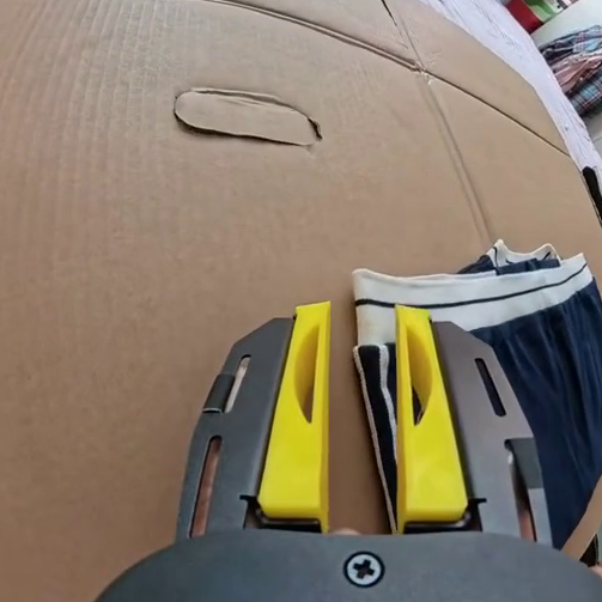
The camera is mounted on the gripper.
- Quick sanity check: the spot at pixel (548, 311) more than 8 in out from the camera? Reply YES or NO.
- YES
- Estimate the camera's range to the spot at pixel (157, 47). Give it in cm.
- 22.3 cm
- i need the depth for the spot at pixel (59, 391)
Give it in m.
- 0.146 m
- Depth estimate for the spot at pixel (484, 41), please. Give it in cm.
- 74.5 cm
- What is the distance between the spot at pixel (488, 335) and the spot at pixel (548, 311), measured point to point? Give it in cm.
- 14.9 cm
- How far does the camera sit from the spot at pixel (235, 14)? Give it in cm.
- 27.3 cm
